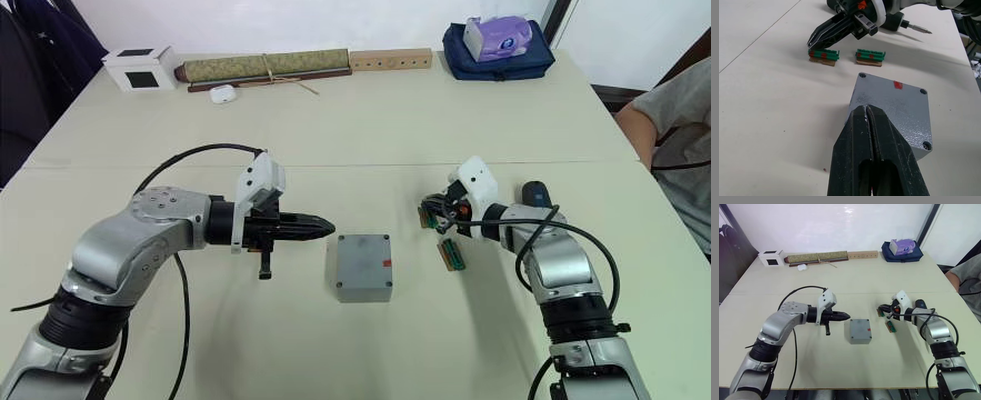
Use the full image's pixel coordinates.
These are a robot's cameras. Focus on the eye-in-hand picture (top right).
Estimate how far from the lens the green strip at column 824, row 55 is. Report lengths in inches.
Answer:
Around 9.0 inches
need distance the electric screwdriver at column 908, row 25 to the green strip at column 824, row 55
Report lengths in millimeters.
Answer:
Around 196 millimeters
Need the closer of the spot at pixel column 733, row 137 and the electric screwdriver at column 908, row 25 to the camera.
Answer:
The spot at pixel column 733, row 137
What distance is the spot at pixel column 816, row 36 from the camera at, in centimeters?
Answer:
Around 22.4 centimeters
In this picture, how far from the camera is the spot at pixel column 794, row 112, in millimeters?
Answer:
Around 180 millimeters
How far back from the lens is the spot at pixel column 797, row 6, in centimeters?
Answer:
Around 33.1 centimeters
